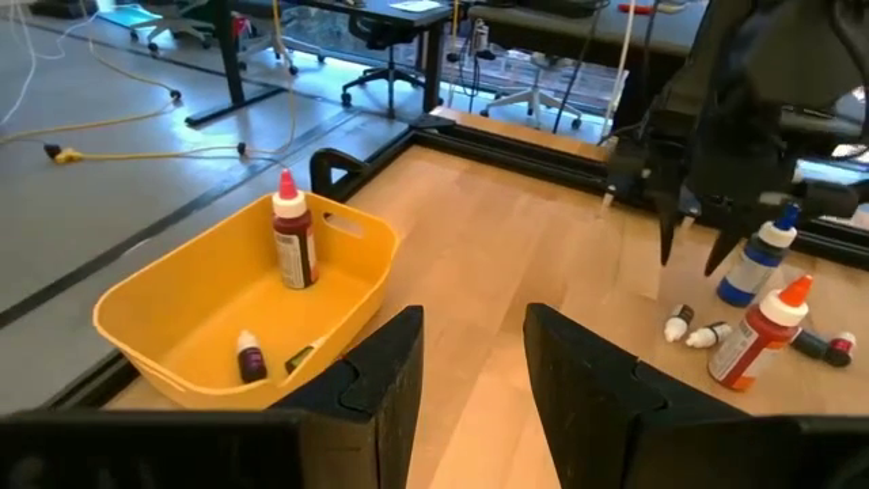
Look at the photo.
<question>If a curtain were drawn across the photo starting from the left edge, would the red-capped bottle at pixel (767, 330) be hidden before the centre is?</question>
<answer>no</answer>
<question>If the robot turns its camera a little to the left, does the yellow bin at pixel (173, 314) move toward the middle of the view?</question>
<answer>yes</answer>
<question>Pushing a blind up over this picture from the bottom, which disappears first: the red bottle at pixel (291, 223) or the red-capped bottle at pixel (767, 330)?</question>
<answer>the red-capped bottle</answer>
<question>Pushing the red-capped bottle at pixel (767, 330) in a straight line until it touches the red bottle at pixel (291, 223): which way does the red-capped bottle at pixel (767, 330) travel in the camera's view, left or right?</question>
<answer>left</answer>
